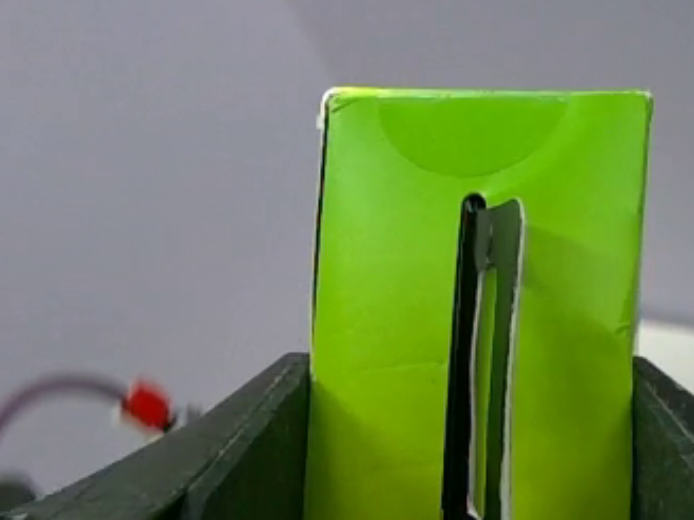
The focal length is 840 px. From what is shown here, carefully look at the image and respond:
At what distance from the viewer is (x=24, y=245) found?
78.4 cm

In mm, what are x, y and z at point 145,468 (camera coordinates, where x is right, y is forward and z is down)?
(-22, 95, 23)

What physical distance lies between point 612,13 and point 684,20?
6.3 centimetres

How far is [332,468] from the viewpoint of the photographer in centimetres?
12.7

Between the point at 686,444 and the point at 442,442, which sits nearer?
the point at 686,444

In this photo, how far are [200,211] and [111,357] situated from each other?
171mm

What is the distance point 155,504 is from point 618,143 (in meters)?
0.077

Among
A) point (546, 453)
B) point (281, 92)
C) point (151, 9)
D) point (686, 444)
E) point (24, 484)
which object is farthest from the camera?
point (281, 92)

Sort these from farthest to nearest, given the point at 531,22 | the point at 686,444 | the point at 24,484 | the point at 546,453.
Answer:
the point at 531,22, the point at 24,484, the point at 546,453, the point at 686,444

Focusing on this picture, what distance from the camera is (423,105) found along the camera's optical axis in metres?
0.126

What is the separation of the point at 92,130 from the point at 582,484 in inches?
30.04

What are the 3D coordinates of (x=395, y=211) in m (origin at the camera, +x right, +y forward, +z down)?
(0.008, 0.126, -0.007)

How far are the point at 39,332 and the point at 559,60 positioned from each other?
533 millimetres

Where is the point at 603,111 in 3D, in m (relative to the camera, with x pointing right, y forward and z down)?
(0.037, 0.117, -0.022)

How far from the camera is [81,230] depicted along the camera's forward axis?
81.8cm

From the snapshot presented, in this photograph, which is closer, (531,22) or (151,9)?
(531,22)

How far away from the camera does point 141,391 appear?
39.6cm

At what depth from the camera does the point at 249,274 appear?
944mm

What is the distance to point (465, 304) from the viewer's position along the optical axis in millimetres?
119

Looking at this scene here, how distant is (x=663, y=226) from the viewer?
0.801m

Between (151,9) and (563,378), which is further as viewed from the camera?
(151,9)

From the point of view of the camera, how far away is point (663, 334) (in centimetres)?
90.2

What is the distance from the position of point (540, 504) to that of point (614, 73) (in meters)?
0.660
